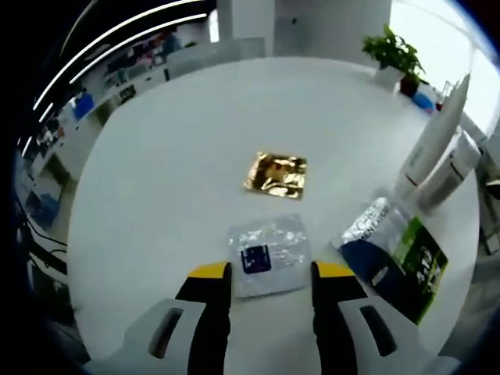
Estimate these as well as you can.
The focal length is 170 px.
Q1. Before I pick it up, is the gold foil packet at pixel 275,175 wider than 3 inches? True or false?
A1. false

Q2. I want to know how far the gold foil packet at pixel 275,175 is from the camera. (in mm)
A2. 190

